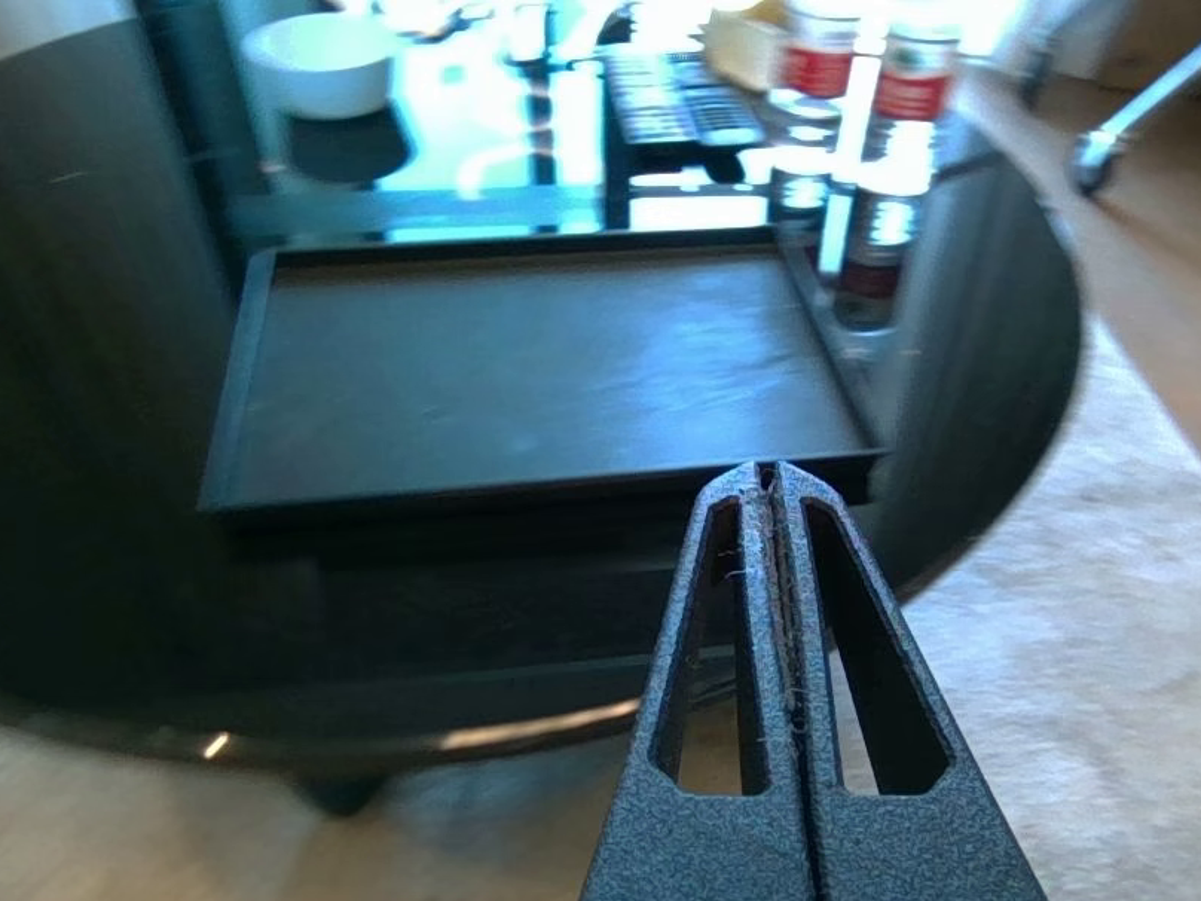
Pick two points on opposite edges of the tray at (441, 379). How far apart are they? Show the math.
Real size ≈ 34.3 cm
Edges: (223, 388), (833, 363)
Apparent size = √((833 - 223)² + (388 - 363)²) = 611 px
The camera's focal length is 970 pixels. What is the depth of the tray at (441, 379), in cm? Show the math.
Distance from the camera = focal length · real size / apparent size = 970 · 34.3 / 611 = 54.5 cm
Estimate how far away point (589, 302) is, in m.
0.600
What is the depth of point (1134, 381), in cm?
132.3
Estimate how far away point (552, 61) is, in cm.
88.6
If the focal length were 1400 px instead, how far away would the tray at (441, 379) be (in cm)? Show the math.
Distance from the camera = focal length · real size / apparent size = 1400 · 34.3 / 611 = 78.6 cm
